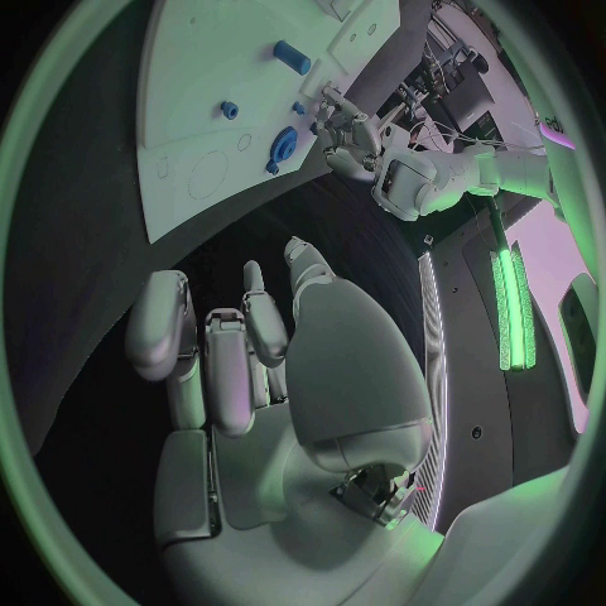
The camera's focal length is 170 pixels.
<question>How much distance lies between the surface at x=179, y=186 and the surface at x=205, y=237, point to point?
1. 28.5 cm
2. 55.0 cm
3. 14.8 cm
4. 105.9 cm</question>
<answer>3</answer>
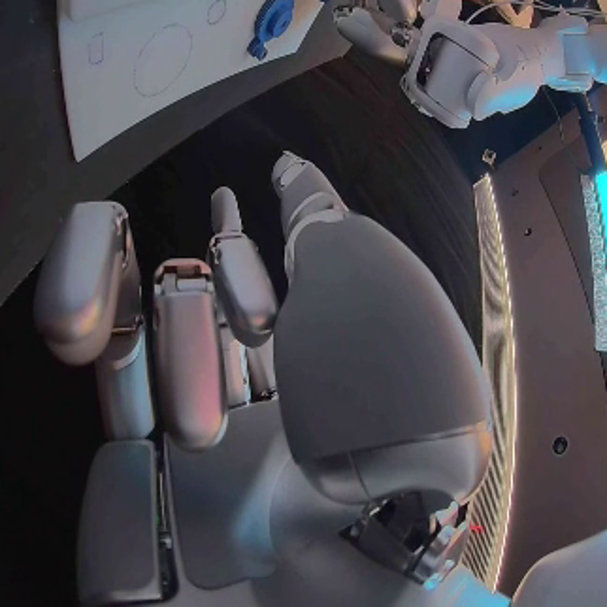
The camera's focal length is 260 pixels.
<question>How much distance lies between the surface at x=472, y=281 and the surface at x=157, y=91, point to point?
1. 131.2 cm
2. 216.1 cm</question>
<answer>2</answer>
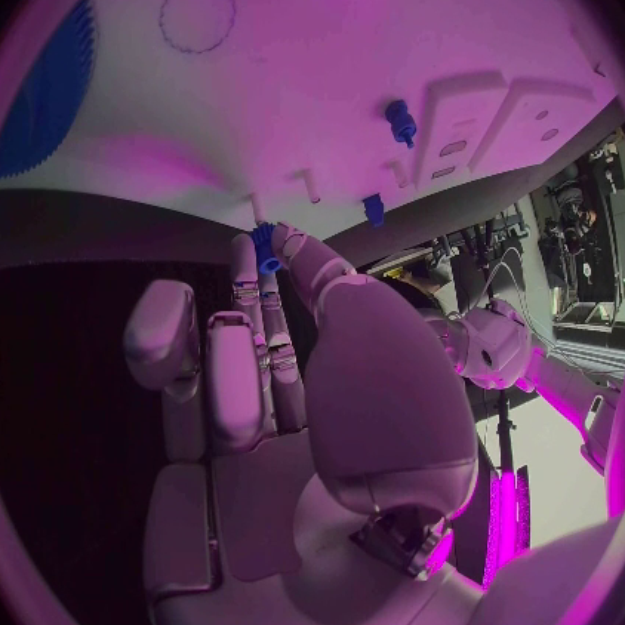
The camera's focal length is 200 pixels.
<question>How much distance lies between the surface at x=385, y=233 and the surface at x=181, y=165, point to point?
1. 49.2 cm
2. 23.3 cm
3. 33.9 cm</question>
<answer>3</answer>
